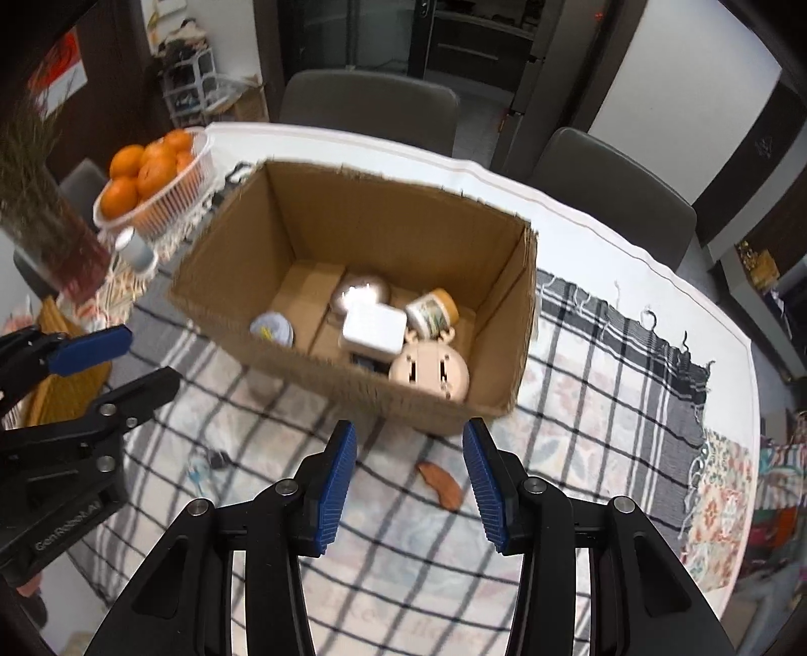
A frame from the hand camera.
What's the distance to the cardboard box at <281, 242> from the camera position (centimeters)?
29.5 cm or so.
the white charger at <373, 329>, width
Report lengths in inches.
Somewhere near 2.1 in.
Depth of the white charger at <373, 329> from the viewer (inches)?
10.5 in.
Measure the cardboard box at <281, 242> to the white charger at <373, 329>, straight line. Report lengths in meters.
Looks like 0.143 m.
